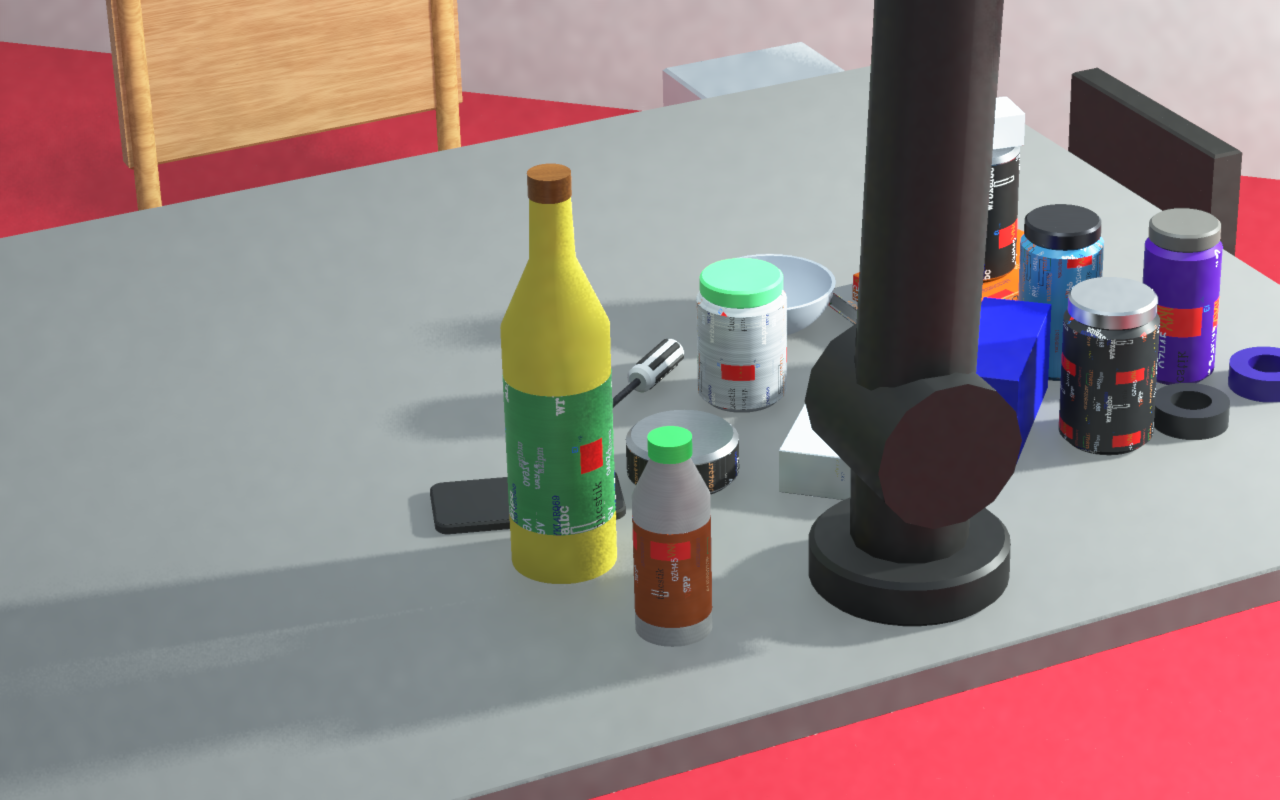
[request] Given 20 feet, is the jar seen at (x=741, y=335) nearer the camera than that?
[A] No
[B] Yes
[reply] B
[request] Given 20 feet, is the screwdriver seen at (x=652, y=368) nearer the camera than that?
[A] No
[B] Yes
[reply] B
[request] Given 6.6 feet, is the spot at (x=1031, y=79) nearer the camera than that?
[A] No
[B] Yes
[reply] A
